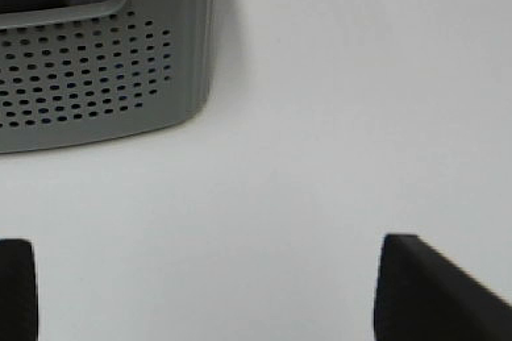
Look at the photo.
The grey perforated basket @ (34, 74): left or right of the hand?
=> Left
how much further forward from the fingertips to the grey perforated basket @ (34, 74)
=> 0.273 m
